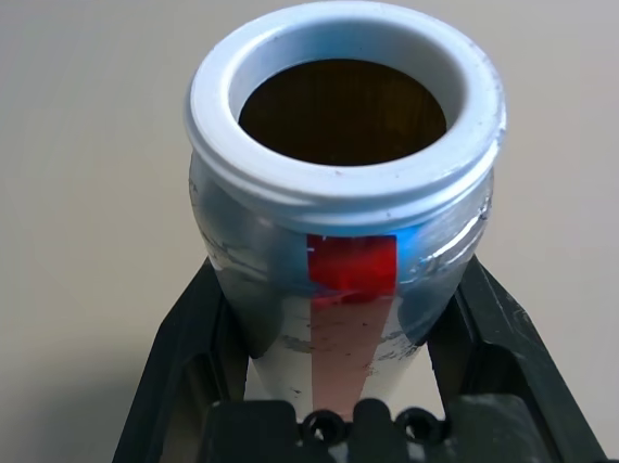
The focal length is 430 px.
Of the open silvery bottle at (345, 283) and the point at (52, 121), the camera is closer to the open silvery bottle at (345, 283).
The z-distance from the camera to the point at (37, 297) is 20.9 centimetres.
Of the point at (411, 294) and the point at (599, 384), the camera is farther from the point at (599, 384).
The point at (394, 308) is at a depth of 7.1 centimetres.
